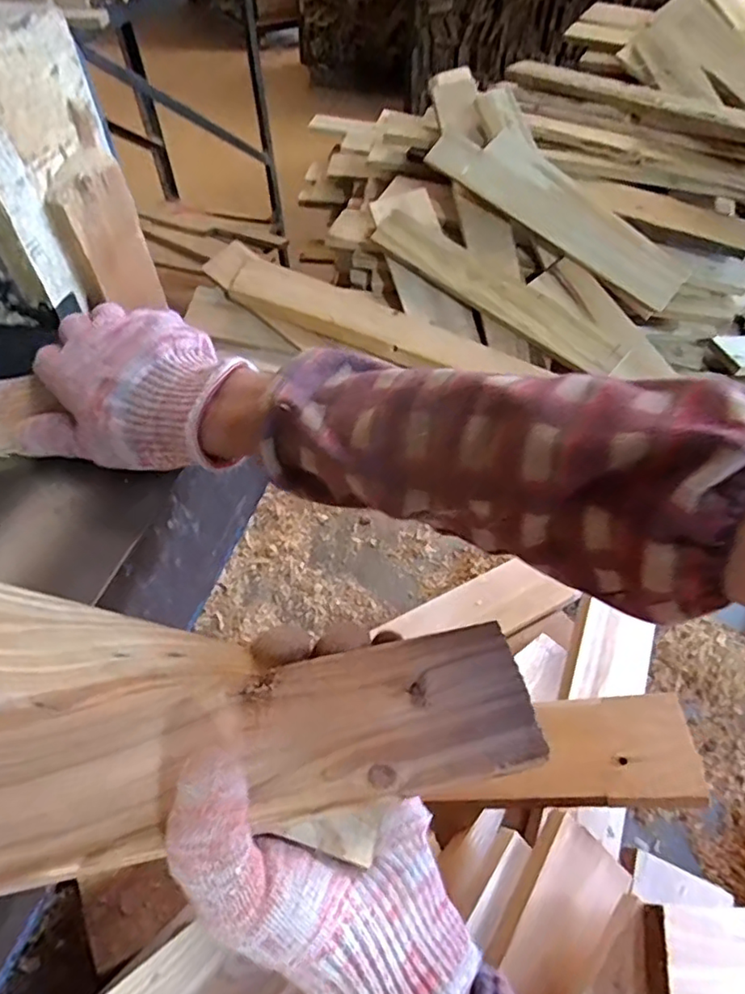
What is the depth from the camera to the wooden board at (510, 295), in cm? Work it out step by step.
Edges: (378, 225), (616, 366)
Actual size across the line of sight ≈ 33.6 cm
Apparent size = √((616 - 378)² + (366 - 225)²) = 277 px
Focal length ≈ 580 px
Depth = focal length × actual size / apparent size = 580 × 33.6 / 277 = 70.4 cm
